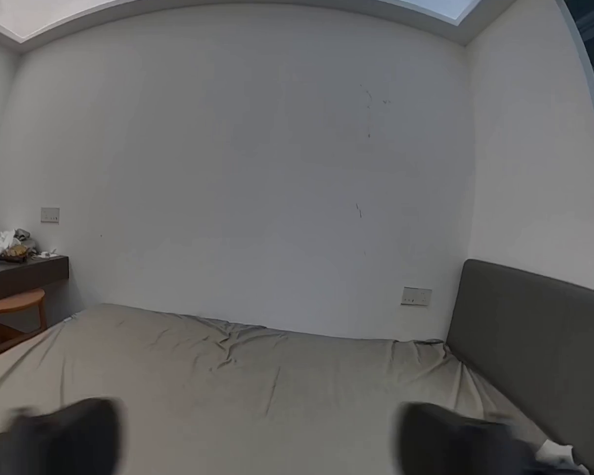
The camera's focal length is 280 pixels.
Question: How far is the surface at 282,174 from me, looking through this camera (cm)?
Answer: Measured from the camera, the surface at 282,174 is 133.4cm away.

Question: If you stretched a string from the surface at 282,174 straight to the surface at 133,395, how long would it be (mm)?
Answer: Between the surface at 282,174 and the surface at 133,395, the distance is 1115mm.

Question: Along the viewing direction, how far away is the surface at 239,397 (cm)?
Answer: The surface at 239,397 appears at a camera distance of 74.3cm.

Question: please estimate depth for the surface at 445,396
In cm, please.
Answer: From the lens, the surface at 445,396 is about 84.2cm away.

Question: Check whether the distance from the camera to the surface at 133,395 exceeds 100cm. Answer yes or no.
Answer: no

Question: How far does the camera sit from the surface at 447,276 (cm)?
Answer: In this image, the depth of the surface at 447,276 is roughly 138.8cm.

